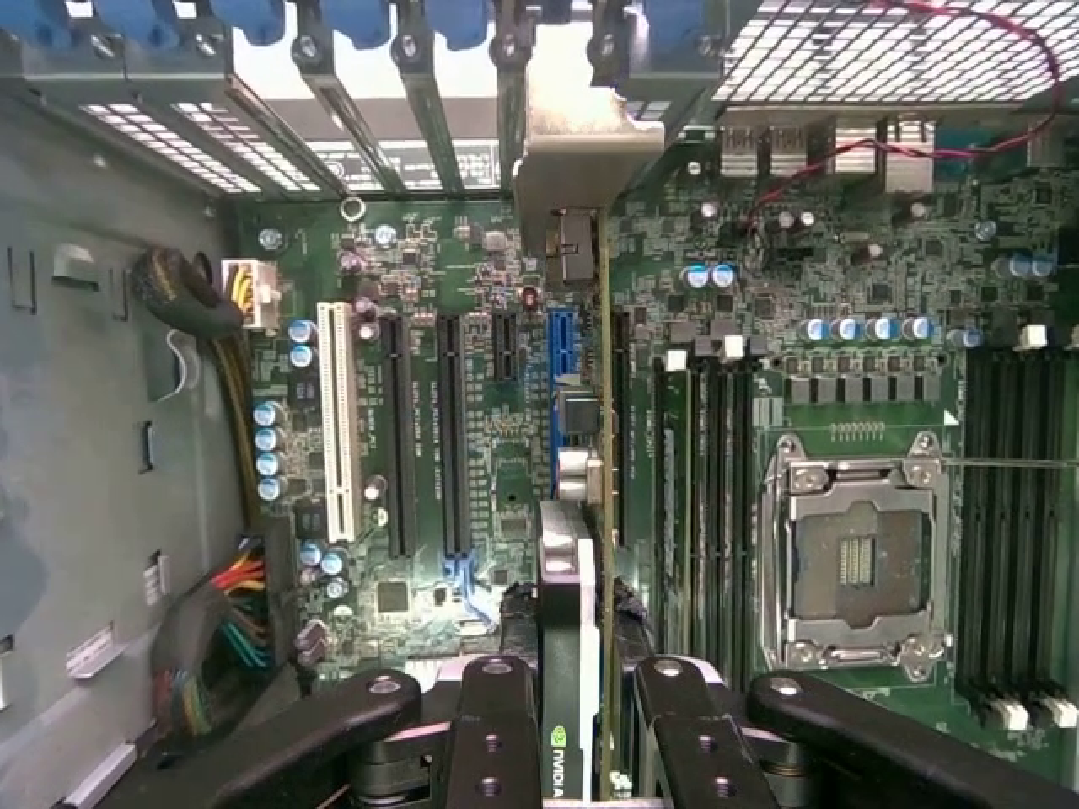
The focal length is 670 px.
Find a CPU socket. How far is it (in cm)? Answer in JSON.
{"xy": [852, 563], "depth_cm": 26.1}
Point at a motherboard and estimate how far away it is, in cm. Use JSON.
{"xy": [845, 369], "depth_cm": 25.6}
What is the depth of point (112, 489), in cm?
17.3
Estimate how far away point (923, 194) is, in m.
0.23
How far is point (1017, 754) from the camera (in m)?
0.28
